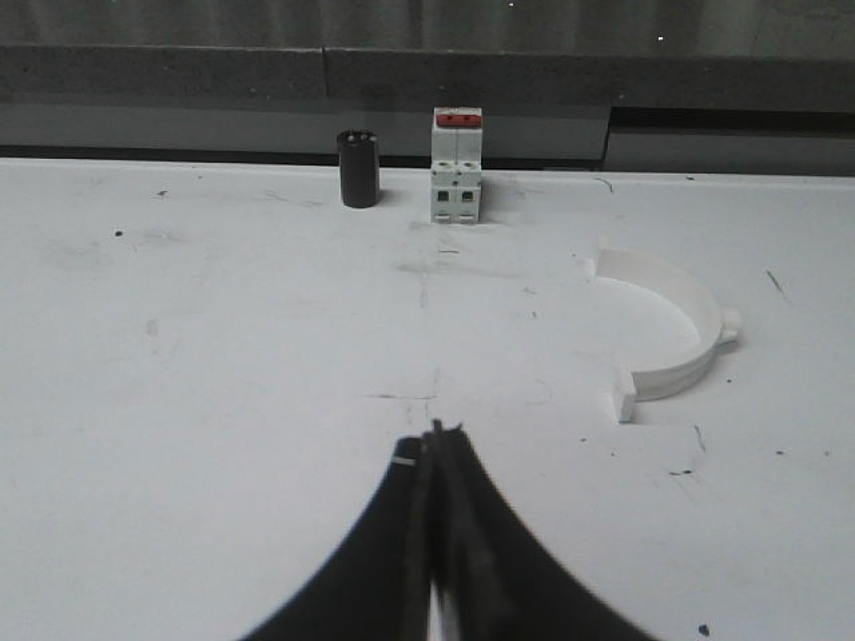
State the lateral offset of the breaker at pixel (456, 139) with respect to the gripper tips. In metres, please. 0.018 metres to the right
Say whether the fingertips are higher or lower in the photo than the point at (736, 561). higher
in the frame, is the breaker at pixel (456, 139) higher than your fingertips yes
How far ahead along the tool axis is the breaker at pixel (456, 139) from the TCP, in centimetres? 38.2 centimetres
